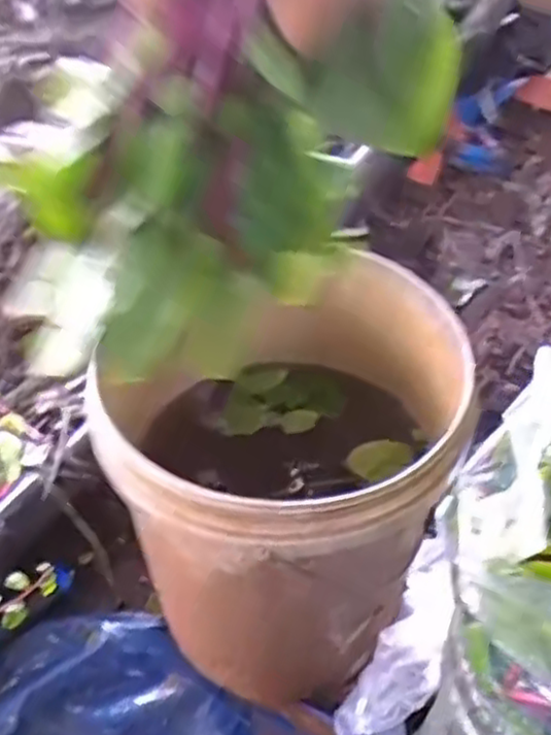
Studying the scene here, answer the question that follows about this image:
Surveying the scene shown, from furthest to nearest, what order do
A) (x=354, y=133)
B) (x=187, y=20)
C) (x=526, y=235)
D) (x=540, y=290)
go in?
(x=526, y=235), (x=540, y=290), (x=354, y=133), (x=187, y=20)

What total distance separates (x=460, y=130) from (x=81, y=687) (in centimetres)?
127.0

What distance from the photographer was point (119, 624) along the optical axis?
797 mm

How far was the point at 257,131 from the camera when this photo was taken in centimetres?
35.6

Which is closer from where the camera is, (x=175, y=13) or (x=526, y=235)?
(x=175, y=13)

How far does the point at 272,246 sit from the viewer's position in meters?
0.43

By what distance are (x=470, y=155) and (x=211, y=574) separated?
1.14 metres

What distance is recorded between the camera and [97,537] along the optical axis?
0.86 metres

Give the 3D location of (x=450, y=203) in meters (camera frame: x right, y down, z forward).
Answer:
(0.322, -0.301, 1.343)

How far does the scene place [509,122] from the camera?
1.56 meters

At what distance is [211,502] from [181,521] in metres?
0.03

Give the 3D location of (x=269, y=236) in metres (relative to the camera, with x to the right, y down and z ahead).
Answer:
(-0.004, -0.077, 0.426)

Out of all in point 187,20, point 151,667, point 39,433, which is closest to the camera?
point 187,20

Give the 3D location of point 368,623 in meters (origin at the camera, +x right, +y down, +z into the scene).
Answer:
(0.086, 0.237, 0.679)

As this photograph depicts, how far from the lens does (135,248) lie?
37.8cm

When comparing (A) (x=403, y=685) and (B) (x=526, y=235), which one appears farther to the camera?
(B) (x=526, y=235)

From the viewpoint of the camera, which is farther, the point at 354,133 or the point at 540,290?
the point at 540,290

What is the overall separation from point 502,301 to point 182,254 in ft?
2.94

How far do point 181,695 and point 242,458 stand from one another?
10.44 inches

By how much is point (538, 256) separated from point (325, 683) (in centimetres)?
85.2

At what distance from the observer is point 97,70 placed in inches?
17.63

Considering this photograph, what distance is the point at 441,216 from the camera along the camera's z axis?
51.94 inches

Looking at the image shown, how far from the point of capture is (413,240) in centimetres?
127.3
